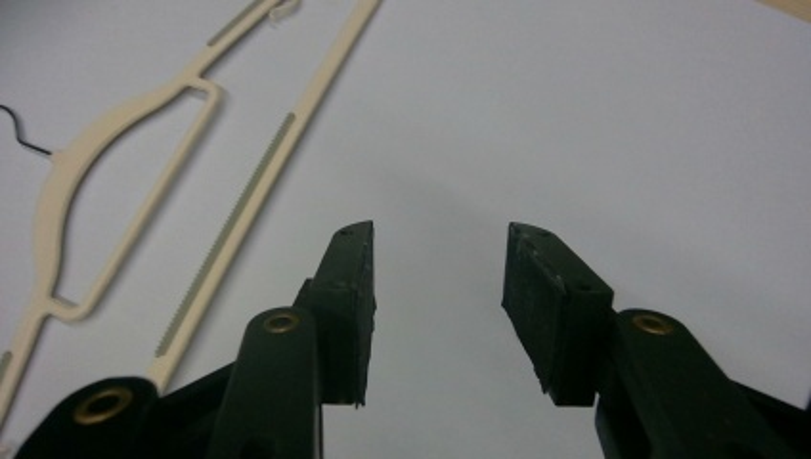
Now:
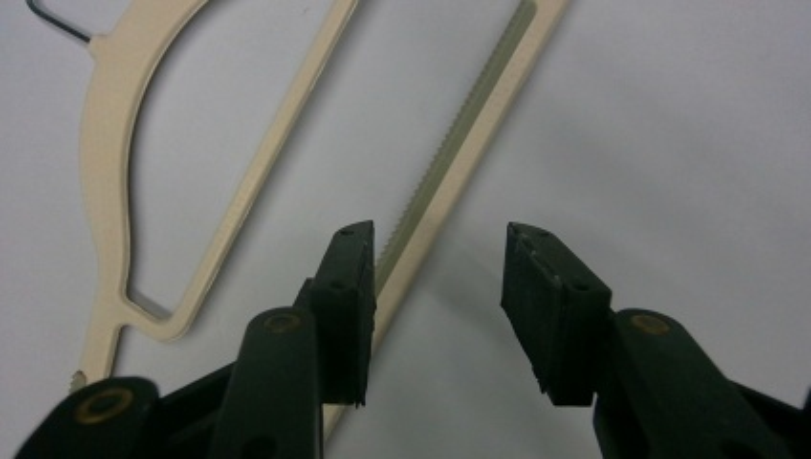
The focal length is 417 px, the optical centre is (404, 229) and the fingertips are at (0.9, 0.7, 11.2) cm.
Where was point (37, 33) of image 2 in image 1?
[19, 154]
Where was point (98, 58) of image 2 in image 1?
[55, 162]
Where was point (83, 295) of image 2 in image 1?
[18, 298]
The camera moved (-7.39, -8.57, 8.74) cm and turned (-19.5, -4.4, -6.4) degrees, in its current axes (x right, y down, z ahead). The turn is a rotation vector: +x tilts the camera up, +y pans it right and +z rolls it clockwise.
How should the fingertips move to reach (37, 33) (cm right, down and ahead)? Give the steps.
In image 1: (19, 154)
Lens distortion: small
With the camera's turn undone = (19, 154) rotated by (19.5, 4.4, 6.4) degrees = (44, -44)
Disparity in y = -44 − 33 = -77 px
Pixels from centre = -44 − 229 = -273 px
Depth = (focal length × move down − pixels from centre × move ahead) ÷ disparity = (417 × (-8.57) − (-273) × 8.74) ÷ (-77) = (-3573.69 − (-2386.02)) ÷ (-77) = -1187.67 ÷ (-77) = 15.4 cm
Right of the camera = (x − centre x) × depth ÷ focal length = (37 − 404) × 15.4 ÷ 417 = -13.6 cm
Down from the camera = (y − centre y) × depth ÷ focal length = (33 − 229) × 15.4 ÷ 417 = -7.2 cm
Offset = (right, down, depth) − fingertips = (-13.6, -7.2, 15.4) − (0.9, 0.7, 11.2) = (-14.5, -7.9, 4.2) cm
Between the fingers? no
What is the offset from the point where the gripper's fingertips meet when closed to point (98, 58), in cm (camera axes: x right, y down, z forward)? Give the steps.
In image 1: (55, 162)
Lens distortion: small
With the camera's turn undone = (55, 162) rotated by (19.5, 4.4, 6.4) degrees = (82, -31)
Disparity in y = -31 − 58 = -89 px
Pixels from centre = -31 − 229 = -260 px
Depth = (focal length × move down − pixels from centre × move ahead) ÷ disparity = (417 × (-8.57) − (-260) × 8.74) ÷ (-89) = (-3573.69 − (-2272.4)) ÷ (-89) = -1301.29 ÷ (-89) = 14.6 cm
Right of the camera = (x − centre x) × depth ÷ focal length = (98 − 404) × 14.6 ÷ 417 = -10.7 cm
Down from the camera = (y − centre y) × depth ÷ focal length = (58 − 229) × 14.6 ÷ 417 = -6.0 cm
Offset = (right, down, depth) − fingertips = (-10.7, -6.0, 14.6) − (0.9, 0.7, 11.2) = (-11.6, -6.7, 3.4) cm
Between the fingers? no
